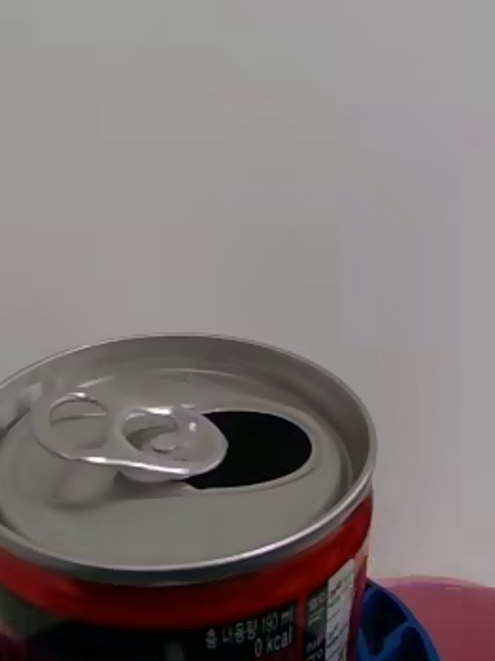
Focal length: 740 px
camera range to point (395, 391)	35.4cm
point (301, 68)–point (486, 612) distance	28.6cm
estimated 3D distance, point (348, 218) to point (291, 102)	5.6cm
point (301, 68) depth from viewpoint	25.2cm
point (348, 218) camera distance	29.3cm
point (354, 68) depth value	27.1cm
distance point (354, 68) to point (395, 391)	15.1cm
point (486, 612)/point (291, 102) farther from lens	point (486, 612)
